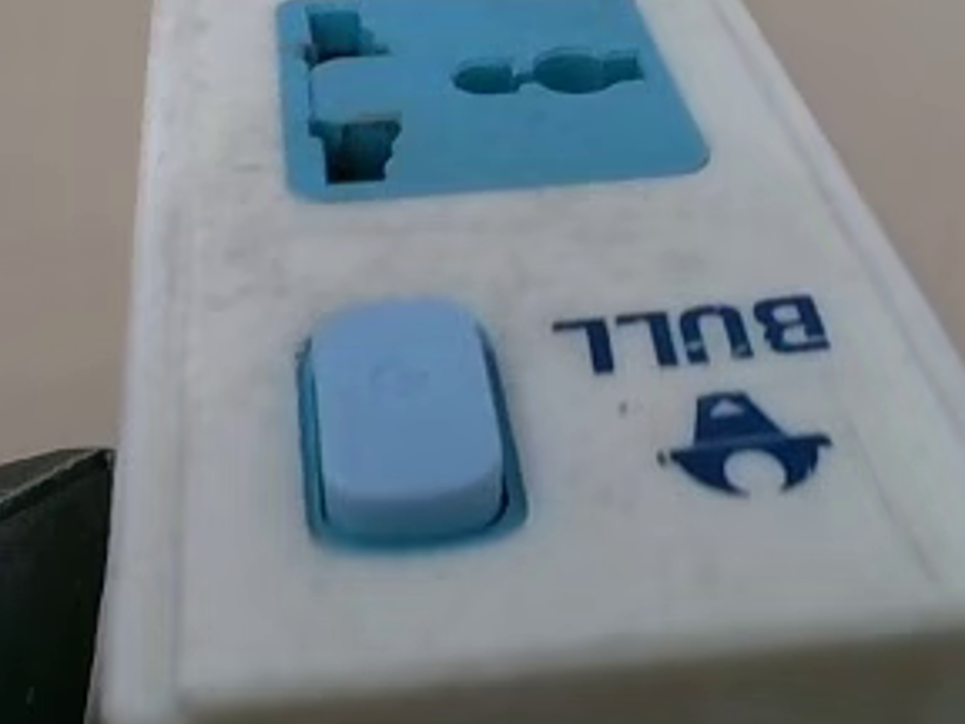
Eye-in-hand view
<question>How much distance separates the camera from the power strip located at column 588, row 541? A rough figure will do. Answer in a sentence.</question>
<answer>The depth is 3 inches.</answer>
<question>Need depth of the blue switch from the camera. A rough figure will do. Tell me briefly.</question>
<answer>3 inches from the camera.</answer>
